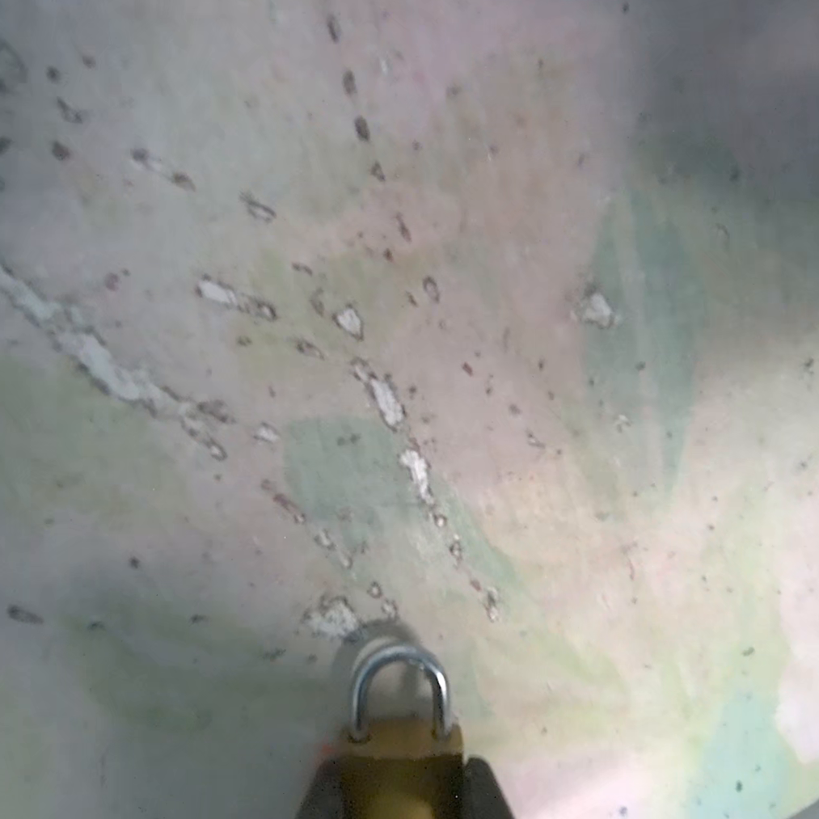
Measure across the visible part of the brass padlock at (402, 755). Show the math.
True size ≈ 1.9 cm
Edge pixels: (344, 755), (462, 755)
Size in the image = 462 − 344 = 118 px
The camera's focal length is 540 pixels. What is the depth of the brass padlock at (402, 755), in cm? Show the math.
Distance = focal length × true size / size in the image = 540 × 1.9 / 118 = 8.7 cm
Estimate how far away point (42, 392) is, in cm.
7.6
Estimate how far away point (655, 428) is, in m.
0.101
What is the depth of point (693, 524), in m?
0.107
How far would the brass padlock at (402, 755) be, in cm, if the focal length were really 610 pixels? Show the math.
Distance = focal length × true size / size in the image = 610 × 1.9 / 118 = 9.8 cm
